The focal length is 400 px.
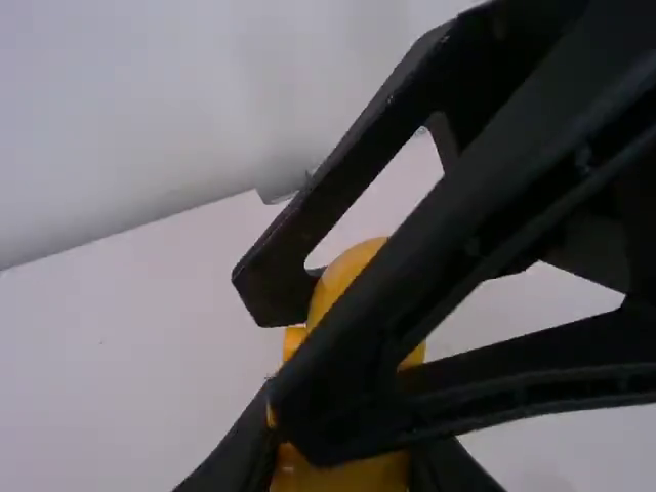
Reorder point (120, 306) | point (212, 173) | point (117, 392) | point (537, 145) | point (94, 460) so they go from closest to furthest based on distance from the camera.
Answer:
1. point (537, 145)
2. point (94, 460)
3. point (117, 392)
4. point (120, 306)
5. point (212, 173)

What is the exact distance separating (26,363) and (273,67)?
309 millimetres

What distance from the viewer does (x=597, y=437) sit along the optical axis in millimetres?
265

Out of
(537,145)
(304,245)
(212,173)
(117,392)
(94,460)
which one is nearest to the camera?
(537,145)

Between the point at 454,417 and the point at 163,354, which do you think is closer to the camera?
the point at 454,417

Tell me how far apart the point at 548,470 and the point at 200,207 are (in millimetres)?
358

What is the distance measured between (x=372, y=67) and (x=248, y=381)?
12.60 inches

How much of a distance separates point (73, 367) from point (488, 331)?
31.4cm

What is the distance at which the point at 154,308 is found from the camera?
0.32m

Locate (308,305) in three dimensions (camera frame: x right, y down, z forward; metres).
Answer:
(-0.006, 0.013, 0.090)

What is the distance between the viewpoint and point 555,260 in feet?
0.35

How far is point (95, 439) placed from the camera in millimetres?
258

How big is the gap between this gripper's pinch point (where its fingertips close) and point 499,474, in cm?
21.4

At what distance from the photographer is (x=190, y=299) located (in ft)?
1.08

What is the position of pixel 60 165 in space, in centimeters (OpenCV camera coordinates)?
(-23.2, -7.1, 33.3)

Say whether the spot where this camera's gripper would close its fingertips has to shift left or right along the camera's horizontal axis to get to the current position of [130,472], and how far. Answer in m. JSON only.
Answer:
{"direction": "left", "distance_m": 0.129}

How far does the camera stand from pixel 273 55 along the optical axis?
0.35 m

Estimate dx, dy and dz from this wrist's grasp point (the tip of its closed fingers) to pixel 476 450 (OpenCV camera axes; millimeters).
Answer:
(90, 96, 164)

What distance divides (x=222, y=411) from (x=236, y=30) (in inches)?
11.59

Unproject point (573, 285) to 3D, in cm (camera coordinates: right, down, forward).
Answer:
(20.6, 3.1, 34.5)

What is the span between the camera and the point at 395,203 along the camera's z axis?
40.6 cm

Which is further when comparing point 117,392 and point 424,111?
point 117,392

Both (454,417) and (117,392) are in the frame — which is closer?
(454,417)

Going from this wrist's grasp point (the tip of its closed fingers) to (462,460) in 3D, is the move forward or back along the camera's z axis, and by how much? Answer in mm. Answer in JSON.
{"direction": "back", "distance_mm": 37}

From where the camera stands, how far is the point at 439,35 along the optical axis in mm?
89

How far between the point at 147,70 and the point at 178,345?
21.8 cm

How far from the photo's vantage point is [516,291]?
0.34m
